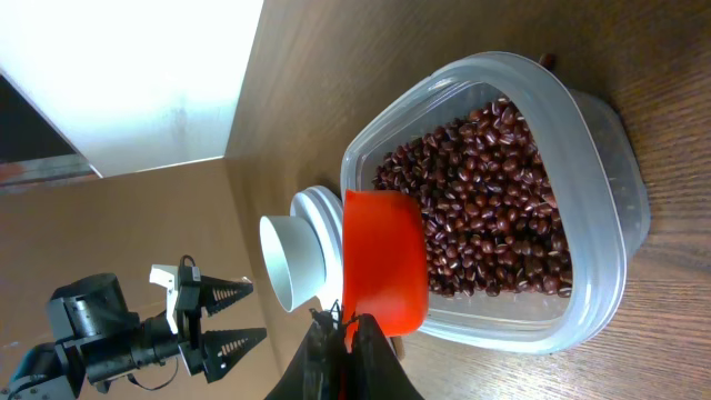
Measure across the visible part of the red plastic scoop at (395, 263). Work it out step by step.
Physical span ≈ 3.0 cm
Opposite edges: (344, 263), (426, 263)
Span in the image = 426 − 344 = 82 px
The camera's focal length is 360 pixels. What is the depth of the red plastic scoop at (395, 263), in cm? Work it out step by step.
Depth = focal length × physical span / span in the image = 360 × 3.0 / 82 = 13.2 cm
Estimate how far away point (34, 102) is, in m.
0.646
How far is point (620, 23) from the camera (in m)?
0.149
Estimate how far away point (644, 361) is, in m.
0.168
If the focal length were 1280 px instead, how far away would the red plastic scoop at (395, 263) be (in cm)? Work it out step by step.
Depth = focal length × physical span / span in the image = 1280 × 3.0 / 82 = 46.8 cm
